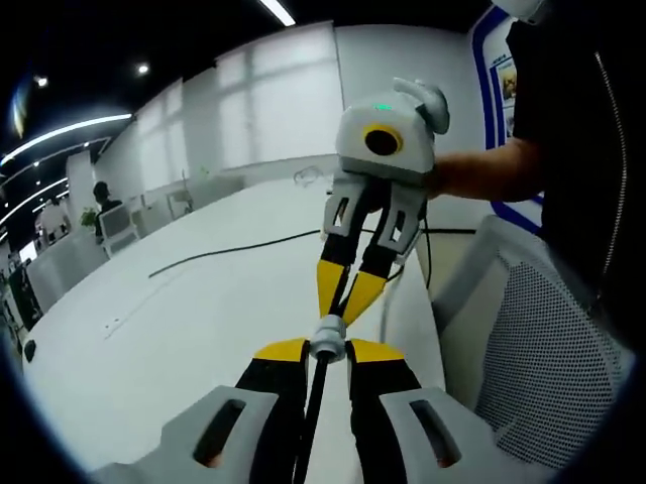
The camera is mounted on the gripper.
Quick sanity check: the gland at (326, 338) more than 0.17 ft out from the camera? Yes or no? Yes.
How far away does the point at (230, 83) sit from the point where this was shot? 6.8 ft.
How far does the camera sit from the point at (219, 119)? 7.6 ft.
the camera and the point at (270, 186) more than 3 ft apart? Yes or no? Yes.
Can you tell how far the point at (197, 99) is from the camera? 7.3 ft.
